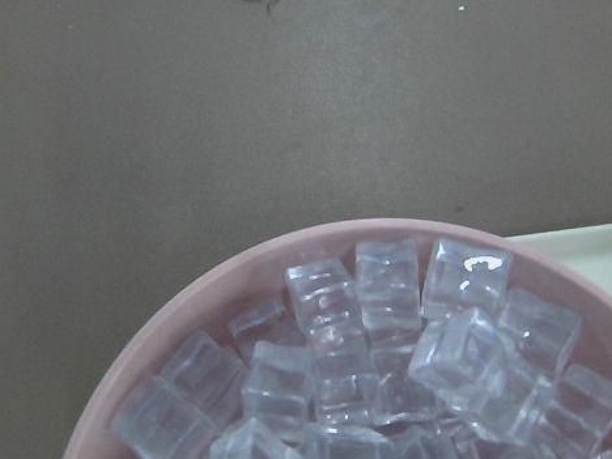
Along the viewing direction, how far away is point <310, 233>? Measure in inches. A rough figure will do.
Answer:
The camera sees point <310, 233> at a depth of 8 in.
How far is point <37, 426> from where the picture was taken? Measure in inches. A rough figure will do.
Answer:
Point <37, 426> is at a depth of 11 in.
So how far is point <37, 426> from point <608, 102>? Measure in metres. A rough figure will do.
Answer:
The vector from point <37, 426> to point <608, 102> has a length of 0.33 m.
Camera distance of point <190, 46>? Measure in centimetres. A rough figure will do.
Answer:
Point <190, 46> lies at roughly 34 cm from the camera.
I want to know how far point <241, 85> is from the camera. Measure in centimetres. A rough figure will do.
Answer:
From the viewpoint of this photo, point <241, 85> is 33 cm away.
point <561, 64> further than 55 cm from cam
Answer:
no
